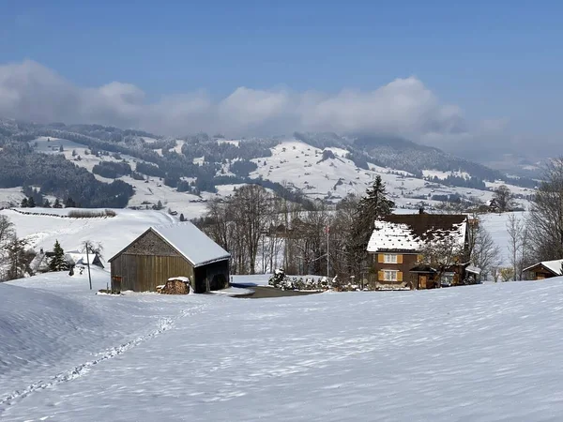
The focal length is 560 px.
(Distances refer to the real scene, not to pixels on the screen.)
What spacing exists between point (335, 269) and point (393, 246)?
19648 millimetres

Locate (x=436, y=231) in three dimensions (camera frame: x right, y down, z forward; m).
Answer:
(16.24, 2.11, 58.47)

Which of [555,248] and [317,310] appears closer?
[317,310]

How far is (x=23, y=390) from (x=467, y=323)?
47.2ft

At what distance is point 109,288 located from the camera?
58438 millimetres

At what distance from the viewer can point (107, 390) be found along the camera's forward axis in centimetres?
1582

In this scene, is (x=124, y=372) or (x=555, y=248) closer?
(x=124, y=372)

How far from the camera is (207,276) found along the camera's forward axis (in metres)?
53.3

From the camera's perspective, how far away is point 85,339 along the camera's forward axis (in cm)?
2438

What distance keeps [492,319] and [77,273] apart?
56.5 metres

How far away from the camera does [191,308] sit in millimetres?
37062

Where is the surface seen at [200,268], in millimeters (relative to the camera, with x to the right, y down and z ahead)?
(-7519, 5346, 51781)

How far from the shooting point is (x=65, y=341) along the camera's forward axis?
23.3 m

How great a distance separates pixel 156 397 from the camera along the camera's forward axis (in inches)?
582

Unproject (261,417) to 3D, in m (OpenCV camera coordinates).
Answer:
(-0.42, 4.28, 11.57)

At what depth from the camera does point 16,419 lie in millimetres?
13234

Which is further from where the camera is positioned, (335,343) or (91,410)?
(335,343)

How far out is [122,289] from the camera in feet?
173

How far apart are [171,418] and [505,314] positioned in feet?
40.8

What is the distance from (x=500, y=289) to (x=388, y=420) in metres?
19.3

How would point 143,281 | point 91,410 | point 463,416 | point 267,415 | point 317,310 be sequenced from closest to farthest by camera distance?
point 463,416 → point 267,415 → point 91,410 → point 317,310 → point 143,281

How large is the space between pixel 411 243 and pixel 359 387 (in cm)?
4631

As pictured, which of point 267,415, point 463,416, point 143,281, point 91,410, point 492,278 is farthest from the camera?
point 492,278
